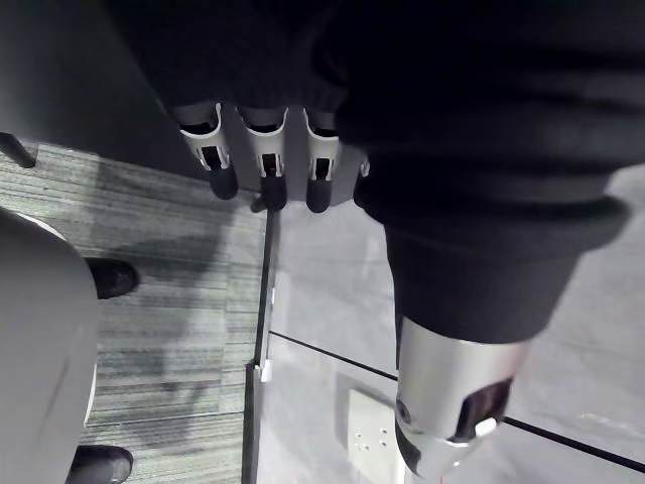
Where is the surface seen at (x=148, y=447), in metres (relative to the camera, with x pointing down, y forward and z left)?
(0.356, 0.543, 0.326)

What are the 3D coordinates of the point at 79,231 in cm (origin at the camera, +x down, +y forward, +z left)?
(-3.0, 50.5, 41.8)

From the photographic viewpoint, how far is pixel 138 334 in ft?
1.783

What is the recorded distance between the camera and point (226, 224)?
632 mm

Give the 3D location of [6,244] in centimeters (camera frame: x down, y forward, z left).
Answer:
(-0.2, 12.7, 13.7)

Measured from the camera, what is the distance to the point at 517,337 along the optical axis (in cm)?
5.7

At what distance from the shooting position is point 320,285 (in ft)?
1.528

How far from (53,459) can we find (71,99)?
9.82 inches

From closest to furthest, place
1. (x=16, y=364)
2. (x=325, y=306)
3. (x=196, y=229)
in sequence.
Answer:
1. (x=16, y=364)
2. (x=325, y=306)
3. (x=196, y=229)

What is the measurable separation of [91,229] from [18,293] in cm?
47.8

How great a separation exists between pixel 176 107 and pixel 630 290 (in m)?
0.234

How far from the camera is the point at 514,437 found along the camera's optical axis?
211 mm

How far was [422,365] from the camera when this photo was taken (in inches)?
2.55

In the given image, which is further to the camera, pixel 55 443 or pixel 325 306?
pixel 325 306

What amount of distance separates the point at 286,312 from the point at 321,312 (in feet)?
0.436

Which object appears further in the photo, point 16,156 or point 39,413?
point 16,156

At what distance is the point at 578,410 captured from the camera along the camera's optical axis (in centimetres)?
18.1

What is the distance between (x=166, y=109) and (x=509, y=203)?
93mm

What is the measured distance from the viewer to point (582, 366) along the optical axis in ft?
0.595

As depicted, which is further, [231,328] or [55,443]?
[231,328]

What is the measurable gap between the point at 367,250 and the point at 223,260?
366 millimetres

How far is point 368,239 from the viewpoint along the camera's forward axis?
1.235ft

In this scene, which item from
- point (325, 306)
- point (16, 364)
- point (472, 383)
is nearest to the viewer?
point (472, 383)
